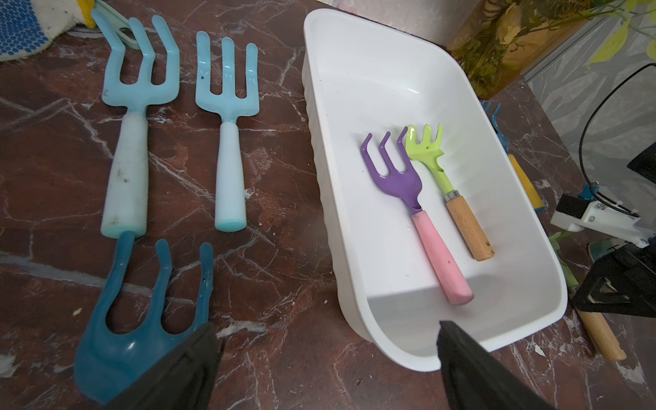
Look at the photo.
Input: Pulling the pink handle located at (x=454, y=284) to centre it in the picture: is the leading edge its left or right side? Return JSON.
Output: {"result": "left"}
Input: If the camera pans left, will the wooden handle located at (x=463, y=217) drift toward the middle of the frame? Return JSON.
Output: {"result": "no"}
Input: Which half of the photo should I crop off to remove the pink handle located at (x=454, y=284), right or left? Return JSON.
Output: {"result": "right"}
